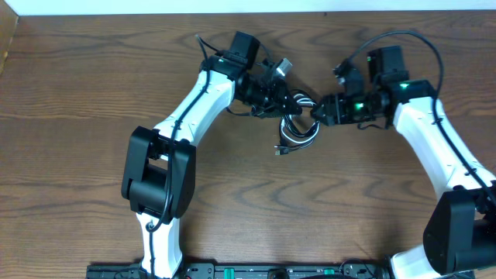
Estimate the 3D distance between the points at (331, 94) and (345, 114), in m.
0.05
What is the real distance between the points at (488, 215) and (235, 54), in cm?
49.4
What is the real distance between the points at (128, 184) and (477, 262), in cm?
47.9
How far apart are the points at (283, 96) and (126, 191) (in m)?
0.39
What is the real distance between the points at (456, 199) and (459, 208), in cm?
1.1
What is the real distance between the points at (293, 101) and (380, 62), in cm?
20.7
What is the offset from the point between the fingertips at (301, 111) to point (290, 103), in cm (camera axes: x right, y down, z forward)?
-2.6, -1.9, -0.7
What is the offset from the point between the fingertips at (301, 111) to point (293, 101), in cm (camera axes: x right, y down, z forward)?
-2.0, -2.3, -2.0
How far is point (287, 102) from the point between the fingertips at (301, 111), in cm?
3.9
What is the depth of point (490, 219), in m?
0.47
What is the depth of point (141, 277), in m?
0.69
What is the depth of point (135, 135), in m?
0.50
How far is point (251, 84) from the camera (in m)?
0.73
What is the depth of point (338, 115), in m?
0.72
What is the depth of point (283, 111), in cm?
76.2
